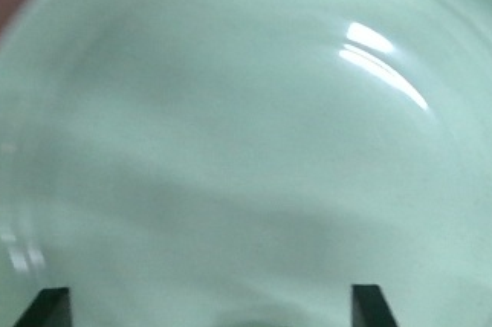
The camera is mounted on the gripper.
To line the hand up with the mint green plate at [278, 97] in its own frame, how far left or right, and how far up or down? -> right 2.0 cm, up 5.5 cm
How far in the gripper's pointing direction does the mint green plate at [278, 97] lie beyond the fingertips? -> 3.2 cm
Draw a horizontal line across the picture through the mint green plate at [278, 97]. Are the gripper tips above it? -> no
